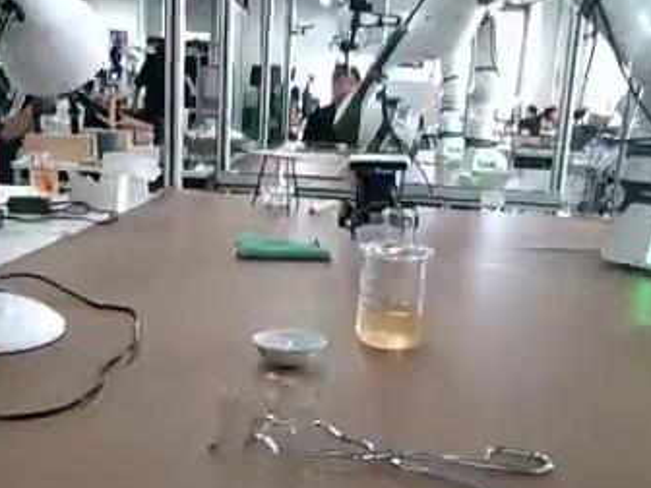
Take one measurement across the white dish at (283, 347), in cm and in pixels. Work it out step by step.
Physical size ≈ 5.6 cm
Edges: (258, 348), (320, 348)
Size in pixels = 320 - 258 = 62 px
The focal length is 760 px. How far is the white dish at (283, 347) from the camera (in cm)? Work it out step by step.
Distance = focal length * physical size / size in pixels = 760 * 5.6 / 62 = 68.6 cm
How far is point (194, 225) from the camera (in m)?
1.46
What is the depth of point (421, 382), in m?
0.68
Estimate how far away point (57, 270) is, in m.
1.03
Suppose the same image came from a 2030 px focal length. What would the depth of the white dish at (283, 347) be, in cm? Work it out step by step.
Distance = focal length * physical size / size in pixels = 2030 * 5.6 / 62 = 183.4 cm
